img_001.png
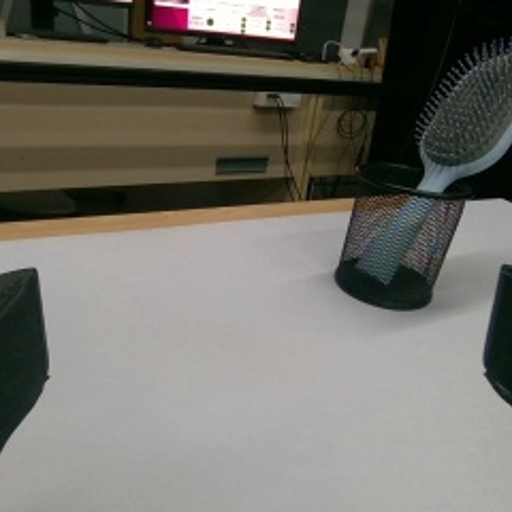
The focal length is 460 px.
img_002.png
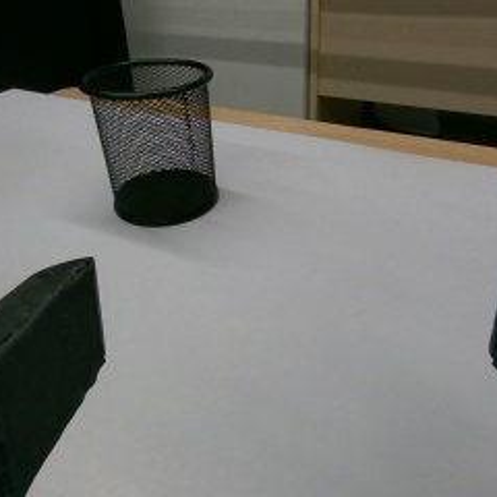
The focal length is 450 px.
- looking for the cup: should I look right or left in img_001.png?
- Right.
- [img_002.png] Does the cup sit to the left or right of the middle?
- Left.
